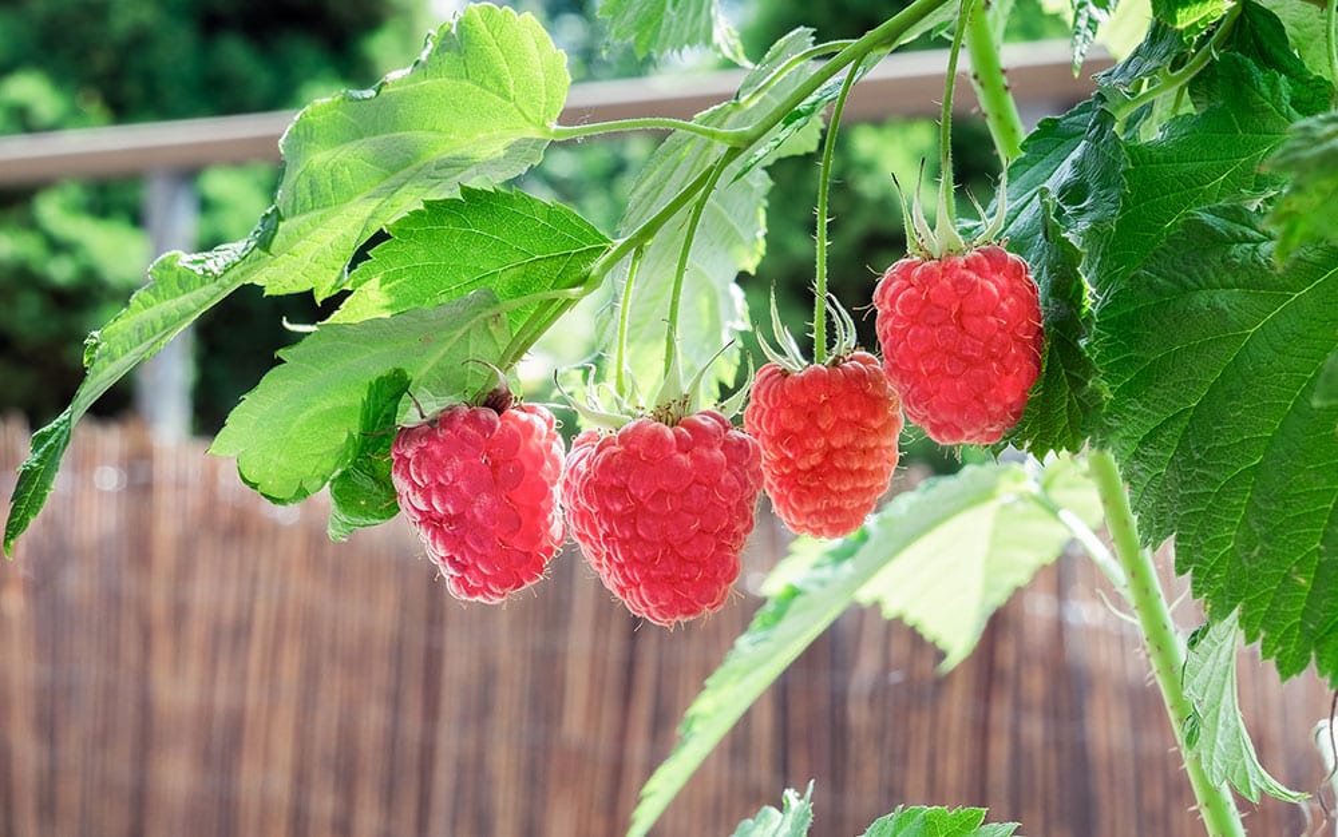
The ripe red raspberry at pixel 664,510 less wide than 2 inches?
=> Yep
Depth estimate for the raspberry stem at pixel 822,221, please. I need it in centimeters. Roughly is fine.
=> 24 centimeters
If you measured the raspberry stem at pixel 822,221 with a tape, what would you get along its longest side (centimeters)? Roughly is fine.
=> 3 centimeters
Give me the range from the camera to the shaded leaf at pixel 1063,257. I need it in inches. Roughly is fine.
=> 9 inches
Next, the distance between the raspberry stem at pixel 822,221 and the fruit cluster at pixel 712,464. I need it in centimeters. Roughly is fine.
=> 3 centimeters
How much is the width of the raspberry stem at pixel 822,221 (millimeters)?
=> 1 millimeter
